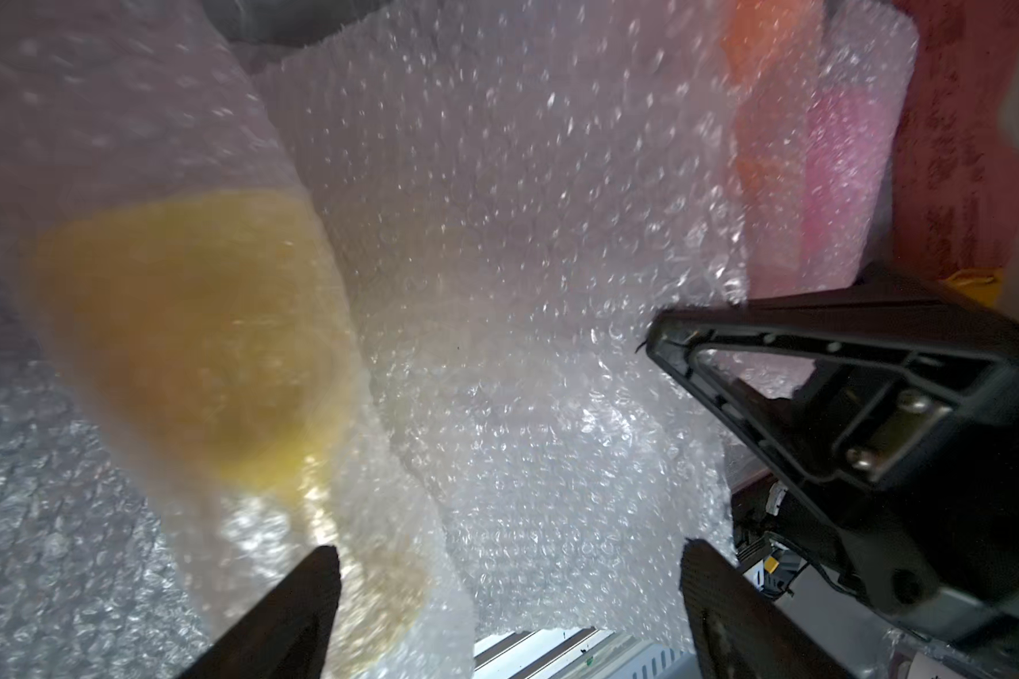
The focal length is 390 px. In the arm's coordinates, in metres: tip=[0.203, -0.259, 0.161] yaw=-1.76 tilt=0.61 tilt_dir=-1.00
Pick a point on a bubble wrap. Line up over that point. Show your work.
Bubble wrap: at (509, 139)
Spot straight below the gripper: (429, 457)
Offset right in the picture ≈ 0.017 m
Offset up in the picture ≈ 0.109 m
Picture right, in the arm's axes = (cos(yaw), sin(yaw)) = (cos(-1.76), sin(-1.76)) = (-0.188, -0.982)
Picture up, in the arm's axes = (-sin(yaw), cos(yaw)) = (0.982, -0.188)
Move = offset right × picture right + offset up × picture up = 0.017 × (-0.188, -0.982) + 0.109 × (0.982, -0.188) = (0.104, -0.037) m
Target = tip + move = (0.203, -0.259) + (0.104, -0.037) = (0.307, -0.296) m
Distance to move = √(0.104² + (-0.037)²) = 0.110 m
Lined up already (within 0.02 m)? 0.110 ≥ 0.02, so no
